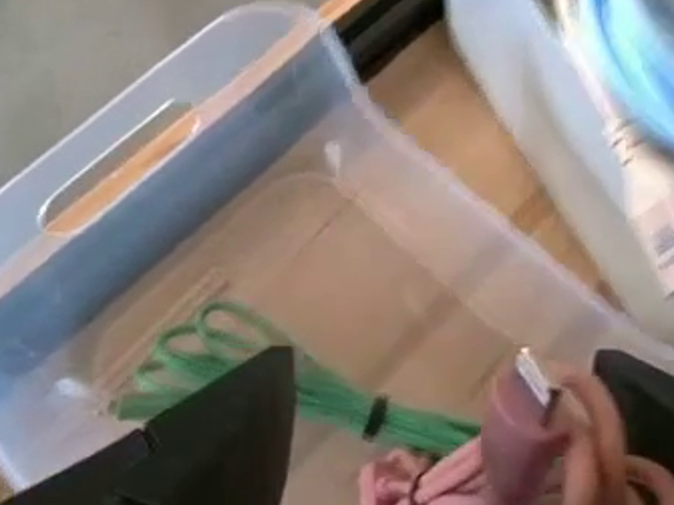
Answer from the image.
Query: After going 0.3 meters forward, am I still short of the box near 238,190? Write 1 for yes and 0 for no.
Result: 0
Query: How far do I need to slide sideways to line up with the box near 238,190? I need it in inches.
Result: Left: 2.7 inches
